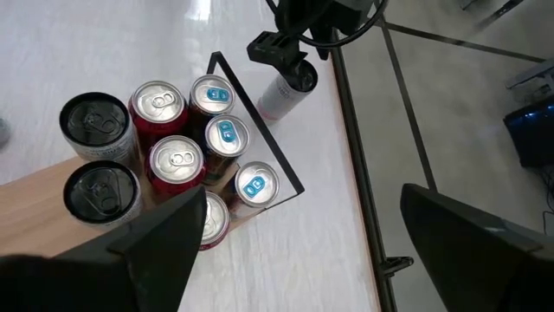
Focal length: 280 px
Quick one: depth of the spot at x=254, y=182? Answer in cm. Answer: 31.3 centimeters
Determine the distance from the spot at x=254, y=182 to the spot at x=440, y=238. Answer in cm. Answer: 23.7 centimeters
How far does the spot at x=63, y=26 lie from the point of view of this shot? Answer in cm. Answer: 47.5 centimeters
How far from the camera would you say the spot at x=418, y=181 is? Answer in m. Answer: 1.822 meters
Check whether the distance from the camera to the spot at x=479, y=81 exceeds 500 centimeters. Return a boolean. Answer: False
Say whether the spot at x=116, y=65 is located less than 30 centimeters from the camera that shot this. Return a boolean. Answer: False
